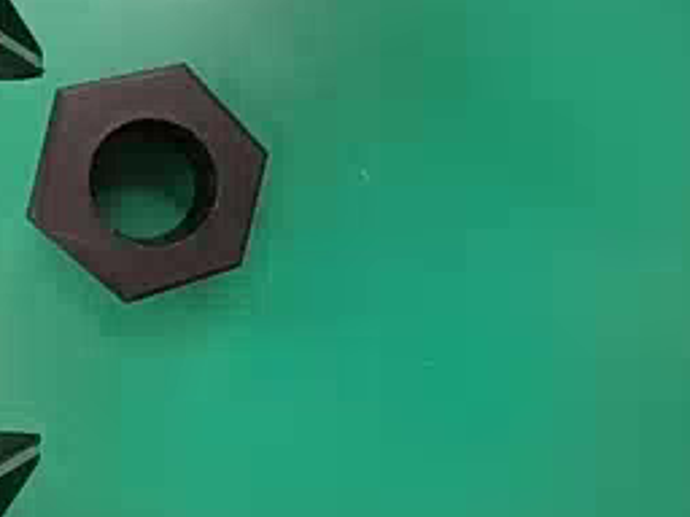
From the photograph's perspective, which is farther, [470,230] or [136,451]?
[470,230]

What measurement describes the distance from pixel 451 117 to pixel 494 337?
14.1cm

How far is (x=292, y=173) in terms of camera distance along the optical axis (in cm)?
31.4

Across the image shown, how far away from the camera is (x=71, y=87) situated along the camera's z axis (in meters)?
0.22

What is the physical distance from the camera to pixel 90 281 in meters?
0.28

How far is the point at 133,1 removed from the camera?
273mm

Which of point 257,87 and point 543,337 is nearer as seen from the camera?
point 257,87

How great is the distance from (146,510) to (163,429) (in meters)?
0.04

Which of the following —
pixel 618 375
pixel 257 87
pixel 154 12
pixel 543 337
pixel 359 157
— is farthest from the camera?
pixel 618 375

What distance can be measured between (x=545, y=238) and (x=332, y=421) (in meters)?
0.18

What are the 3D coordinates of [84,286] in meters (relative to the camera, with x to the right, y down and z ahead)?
(-0.126, 0.014, 0.275)

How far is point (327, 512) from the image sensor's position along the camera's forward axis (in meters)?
0.34

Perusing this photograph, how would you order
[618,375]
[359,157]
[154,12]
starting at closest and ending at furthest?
[154,12] < [359,157] < [618,375]

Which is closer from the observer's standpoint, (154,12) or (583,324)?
(154,12)

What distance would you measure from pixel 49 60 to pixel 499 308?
0.954ft

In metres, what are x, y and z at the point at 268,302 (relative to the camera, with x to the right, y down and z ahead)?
(-0.042, 0.024, 0.314)

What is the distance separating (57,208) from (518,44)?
0.944ft

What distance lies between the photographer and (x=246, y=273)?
1.008 ft

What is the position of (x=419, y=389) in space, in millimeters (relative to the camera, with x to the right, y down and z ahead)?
(44, 79, 358)

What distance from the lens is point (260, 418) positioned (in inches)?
12.49

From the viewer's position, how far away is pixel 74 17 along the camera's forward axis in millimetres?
263

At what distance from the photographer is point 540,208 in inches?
15.14
